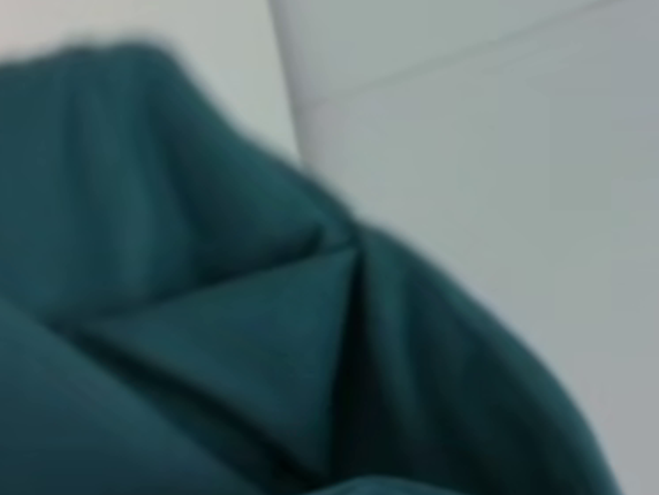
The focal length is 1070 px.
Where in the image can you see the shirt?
(83, 377)

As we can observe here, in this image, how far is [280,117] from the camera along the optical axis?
2.579 ft

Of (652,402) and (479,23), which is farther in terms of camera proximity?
(479,23)

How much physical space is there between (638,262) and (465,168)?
139mm

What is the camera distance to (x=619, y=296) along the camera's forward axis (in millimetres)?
698

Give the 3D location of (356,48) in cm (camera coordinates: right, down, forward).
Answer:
(2.0, -15.3, 82.2)

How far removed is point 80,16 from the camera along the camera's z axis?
50.7 centimetres

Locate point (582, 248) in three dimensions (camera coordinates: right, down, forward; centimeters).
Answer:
(16.9, 0.1, 71.5)

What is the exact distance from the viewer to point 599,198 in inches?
28.30

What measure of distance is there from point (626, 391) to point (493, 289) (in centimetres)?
11.0

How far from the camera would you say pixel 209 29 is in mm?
689

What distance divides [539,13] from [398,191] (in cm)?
16.6

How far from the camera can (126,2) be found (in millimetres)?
570

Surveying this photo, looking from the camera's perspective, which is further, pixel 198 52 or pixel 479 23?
pixel 479 23

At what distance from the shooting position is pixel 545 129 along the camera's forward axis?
74.6 centimetres

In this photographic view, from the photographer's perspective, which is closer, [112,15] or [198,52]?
[112,15]

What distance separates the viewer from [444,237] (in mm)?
754

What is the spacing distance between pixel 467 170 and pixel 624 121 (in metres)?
0.11
